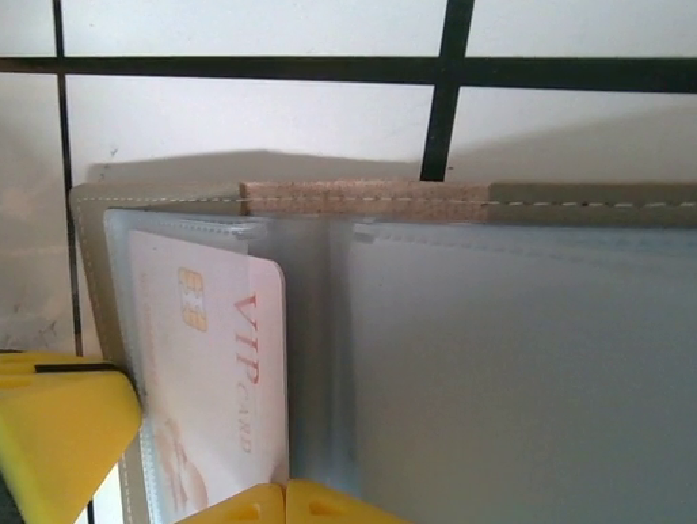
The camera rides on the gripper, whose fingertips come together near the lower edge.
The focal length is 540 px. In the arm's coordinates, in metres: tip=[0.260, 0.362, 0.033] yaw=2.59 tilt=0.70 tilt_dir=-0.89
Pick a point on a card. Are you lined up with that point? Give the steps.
Card: pixel (209, 310)
Where the gripper would land if lowered straight down: (328, 479)
Error right in the image ≈ -0.024 m
Error up in the image ≈ 0.031 m
Image right, in the arm's axes = (cos(yaw), sin(yaw)) = (cos(2.59), sin(2.59)) = (-0.852, 0.524)
Image up, in the arm's axes = (-sin(yaw), cos(yaw)) = (-0.524, -0.852)
Move = error right · image right + error up · image up = -0.024 · (-0.852, 0.524) + 0.031 · (-0.524, -0.852) = (0.004, -0.039) m
New position = tip + move = (0.260, 0.362) + (0.004, -0.039) = (0.264, 0.323) m
Length of the move = √(0.004² + (-0.039)²) = 0.039 m
Lined up (within 0.02 m)? 0.039 ≥ 0.02, so no
